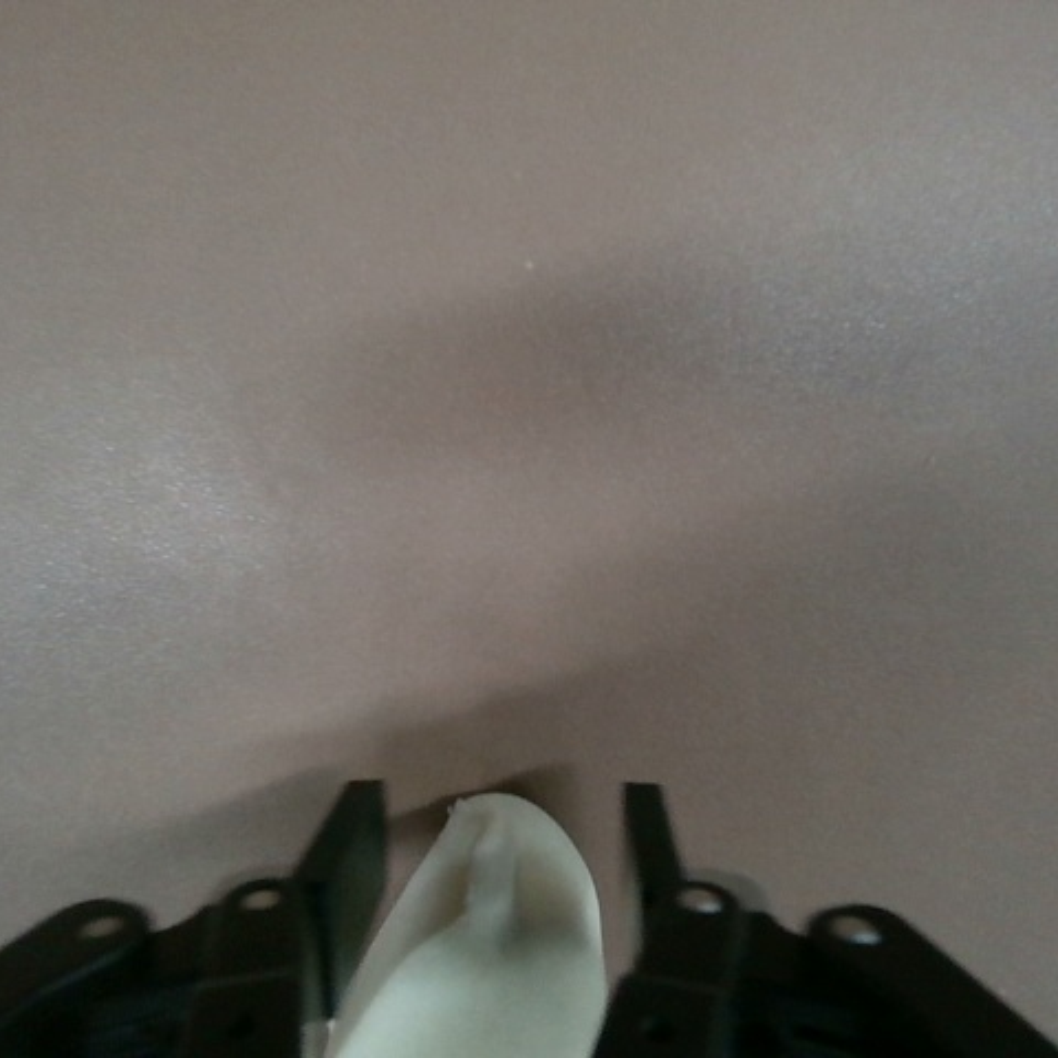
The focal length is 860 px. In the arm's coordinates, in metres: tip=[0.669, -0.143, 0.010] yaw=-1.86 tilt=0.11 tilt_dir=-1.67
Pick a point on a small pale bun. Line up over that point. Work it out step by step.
Small pale bun: pixel (488, 937)
Spot straight below the gripper: (499, 861)
Gap right in the image: about -0.003 m
Gap up in the image: about -0.006 m
Image right, in the arm's axes = (cos(yaw), sin(yaw)) = (cos(-1.86), sin(-1.86)) = (-0.285, -0.958)
Image up, in the arm's axes = (-sin(yaw), cos(yaw)) = (0.958, -0.285)
Move = gap right * image right + gap up * image up = -0.003 * (-0.285, -0.958) + (-0.006) * (0.958, -0.285) = (-0.005, 0.005) m
Goal = tip + move = (0.669, -0.143) + (-0.005, 0.005) = (0.664, -0.138) m
Distance to move = sqrt((-0.005)^2 + 0.005^2) = 0.007 m
Lined up before the move (within 0.02 m)? 0.007 < 0.02, so yes
